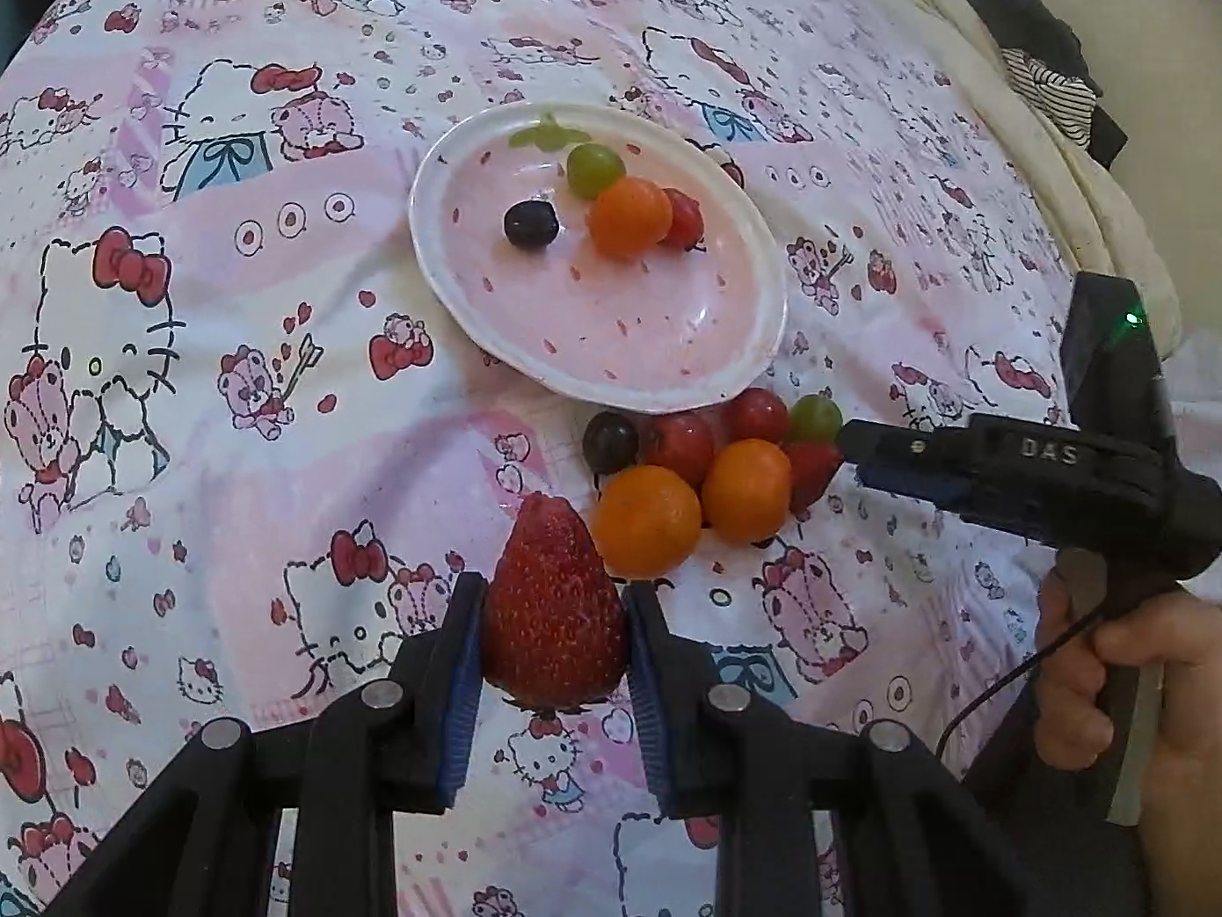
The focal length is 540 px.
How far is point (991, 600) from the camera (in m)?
0.248
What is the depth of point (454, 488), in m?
0.206
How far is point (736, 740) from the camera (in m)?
0.067
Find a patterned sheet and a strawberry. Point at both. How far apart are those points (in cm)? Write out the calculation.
Patterned sheet: pixel (199, 439), depth ~ 18.2 cm
Strawberry: pixel (555, 607), depth ~ 9.9 cm
Difference in the image plane ~ 14.6 cm
Depth difference = 18.2 - 9.9 = 8.3 cm
Distance = sqrt(difference in the image plane**2 + depth difference**2) = sqrt(14.6**2 + 8.3**2) = 16.8 cm
